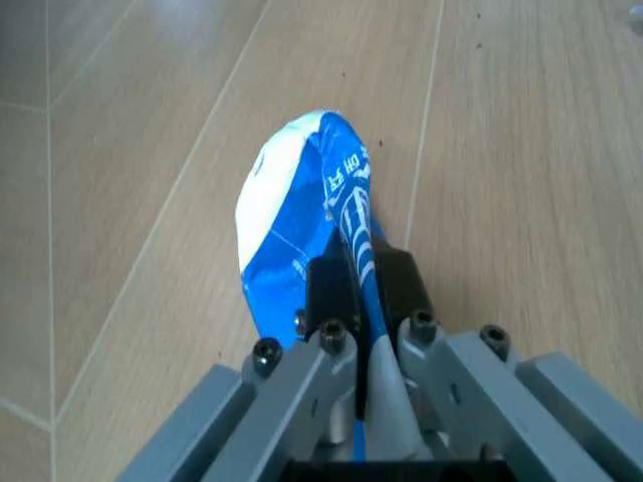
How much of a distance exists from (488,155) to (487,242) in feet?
0.140

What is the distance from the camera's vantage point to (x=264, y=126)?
21.3 centimetres

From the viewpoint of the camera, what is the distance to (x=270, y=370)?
0.083m

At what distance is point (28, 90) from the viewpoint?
0.905 ft

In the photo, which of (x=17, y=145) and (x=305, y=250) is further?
(x=17, y=145)

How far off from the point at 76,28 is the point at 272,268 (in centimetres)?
31.6

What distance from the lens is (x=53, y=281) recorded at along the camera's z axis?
18.9 cm

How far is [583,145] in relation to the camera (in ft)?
0.555

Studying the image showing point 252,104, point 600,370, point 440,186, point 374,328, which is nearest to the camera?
point 374,328

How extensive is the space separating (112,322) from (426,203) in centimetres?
17.3

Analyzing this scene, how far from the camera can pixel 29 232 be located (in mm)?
207

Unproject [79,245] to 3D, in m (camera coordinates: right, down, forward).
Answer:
(-0.145, 0.001, 0.197)

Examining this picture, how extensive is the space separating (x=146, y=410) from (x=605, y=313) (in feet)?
0.670

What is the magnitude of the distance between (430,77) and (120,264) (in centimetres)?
20.8

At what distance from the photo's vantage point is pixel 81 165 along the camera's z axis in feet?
0.743

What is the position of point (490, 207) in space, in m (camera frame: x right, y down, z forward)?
(0.088, -0.013, 0.163)

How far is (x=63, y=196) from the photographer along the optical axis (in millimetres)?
217

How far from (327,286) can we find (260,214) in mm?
48

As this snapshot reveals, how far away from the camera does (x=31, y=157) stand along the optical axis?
0.783 ft

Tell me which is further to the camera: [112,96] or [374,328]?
[112,96]

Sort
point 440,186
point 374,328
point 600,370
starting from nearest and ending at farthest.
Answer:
point 374,328
point 600,370
point 440,186

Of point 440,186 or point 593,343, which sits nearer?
point 593,343

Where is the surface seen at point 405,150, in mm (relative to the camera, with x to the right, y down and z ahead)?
(51, -40, 187)
